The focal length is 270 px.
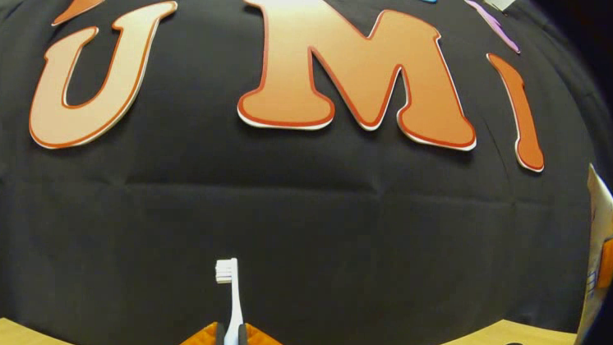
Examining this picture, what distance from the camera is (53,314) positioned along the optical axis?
21.2cm

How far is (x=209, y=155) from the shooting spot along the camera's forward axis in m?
0.308

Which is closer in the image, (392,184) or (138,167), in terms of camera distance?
(138,167)

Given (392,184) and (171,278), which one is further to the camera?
(392,184)

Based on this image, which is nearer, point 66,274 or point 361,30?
point 66,274

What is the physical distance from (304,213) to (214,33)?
0.327m

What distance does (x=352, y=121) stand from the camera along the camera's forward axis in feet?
1.140

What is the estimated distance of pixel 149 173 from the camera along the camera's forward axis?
0.950 feet

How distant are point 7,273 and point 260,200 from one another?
49.3cm

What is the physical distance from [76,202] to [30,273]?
0.188m

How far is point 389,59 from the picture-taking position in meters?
0.372

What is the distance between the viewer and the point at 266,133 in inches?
12.73

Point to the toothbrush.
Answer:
(235, 310)

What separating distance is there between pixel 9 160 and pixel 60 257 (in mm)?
238

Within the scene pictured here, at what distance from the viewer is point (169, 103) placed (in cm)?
30.7

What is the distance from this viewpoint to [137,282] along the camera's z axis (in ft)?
0.865

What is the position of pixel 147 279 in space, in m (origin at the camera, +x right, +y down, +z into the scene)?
(-0.201, 0.158, 0.268)

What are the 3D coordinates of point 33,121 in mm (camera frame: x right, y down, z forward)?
(-438, -130, 257)
